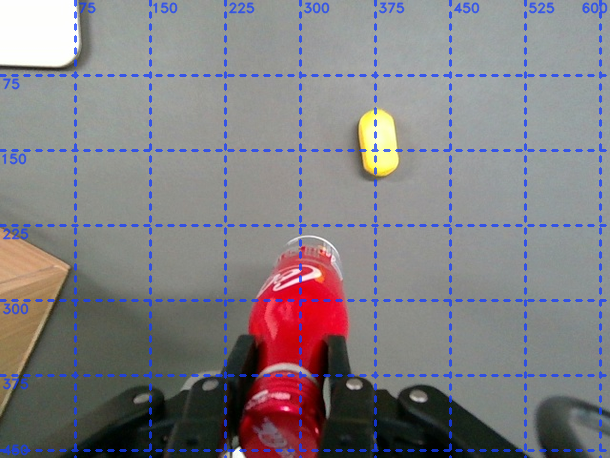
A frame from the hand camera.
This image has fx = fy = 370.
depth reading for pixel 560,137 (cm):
48
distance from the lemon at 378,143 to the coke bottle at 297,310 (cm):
34
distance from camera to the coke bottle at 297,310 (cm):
16
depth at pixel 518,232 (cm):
50
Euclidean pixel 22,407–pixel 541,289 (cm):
81
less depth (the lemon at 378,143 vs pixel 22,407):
lemon at 378,143
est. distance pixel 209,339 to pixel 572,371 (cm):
54
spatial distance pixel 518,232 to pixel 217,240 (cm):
42
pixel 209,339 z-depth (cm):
55
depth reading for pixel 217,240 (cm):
52
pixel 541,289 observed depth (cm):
52
